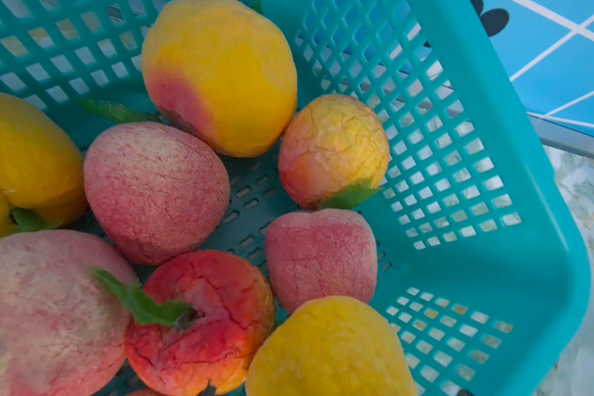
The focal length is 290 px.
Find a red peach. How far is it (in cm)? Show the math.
Position in the image: (320, 245)
Edges: (268, 266), (376, 250)
Span in pixels = sqrt((376 - 268)^2 + (266 - 250)^2) = 109 px
Physical span ≈ 5.8 cm
Distance from the camera = focal length * physical span / span in pixels = 290 * 5.8 / 109 = 15.4 cm
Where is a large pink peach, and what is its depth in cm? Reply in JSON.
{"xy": [154, 174], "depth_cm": 12.7}
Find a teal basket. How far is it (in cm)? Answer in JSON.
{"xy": [483, 287], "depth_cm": 17.8}
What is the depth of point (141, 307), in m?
0.114
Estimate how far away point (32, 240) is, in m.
0.108
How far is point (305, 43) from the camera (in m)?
0.201
